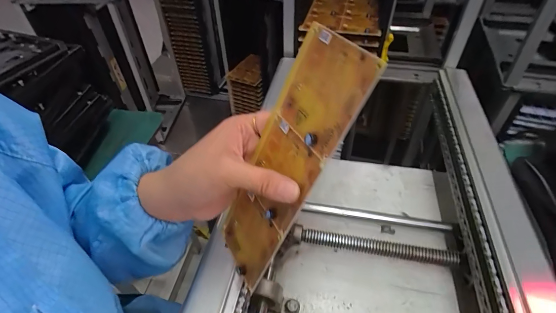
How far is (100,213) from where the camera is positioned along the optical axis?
9.78 inches

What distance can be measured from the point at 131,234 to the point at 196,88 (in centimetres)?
119.6

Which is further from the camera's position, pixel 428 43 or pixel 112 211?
pixel 428 43

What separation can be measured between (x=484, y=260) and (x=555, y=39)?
56.1 centimetres

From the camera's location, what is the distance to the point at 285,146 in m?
0.24

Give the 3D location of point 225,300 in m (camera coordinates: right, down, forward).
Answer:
(-0.049, 0.135, 0.290)

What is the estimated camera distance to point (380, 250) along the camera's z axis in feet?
1.31

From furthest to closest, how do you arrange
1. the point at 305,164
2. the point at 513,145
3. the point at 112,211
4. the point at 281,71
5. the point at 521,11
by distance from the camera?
the point at 521,11 → the point at 281,71 → the point at 513,145 → the point at 112,211 → the point at 305,164

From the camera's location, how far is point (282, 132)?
242mm

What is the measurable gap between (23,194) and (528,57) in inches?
26.23

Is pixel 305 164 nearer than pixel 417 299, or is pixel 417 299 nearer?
pixel 305 164

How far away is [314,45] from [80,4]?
38.79 inches

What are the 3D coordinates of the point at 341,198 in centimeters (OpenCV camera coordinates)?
(10.0, 6.7, 49.4)

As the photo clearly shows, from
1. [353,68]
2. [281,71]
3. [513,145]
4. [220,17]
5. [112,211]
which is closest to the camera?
[353,68]

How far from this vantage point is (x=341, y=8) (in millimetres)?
567

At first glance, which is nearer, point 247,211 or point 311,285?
point 247,211

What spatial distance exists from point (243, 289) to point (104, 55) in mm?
1006

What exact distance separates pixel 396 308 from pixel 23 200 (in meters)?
0.39

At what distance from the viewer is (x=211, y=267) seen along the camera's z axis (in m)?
0.31

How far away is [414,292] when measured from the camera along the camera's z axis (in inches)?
15.41

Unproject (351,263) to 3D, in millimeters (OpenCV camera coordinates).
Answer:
(100, 146, 423)

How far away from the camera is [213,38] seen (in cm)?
124.7

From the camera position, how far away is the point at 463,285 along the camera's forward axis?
1.259 ft
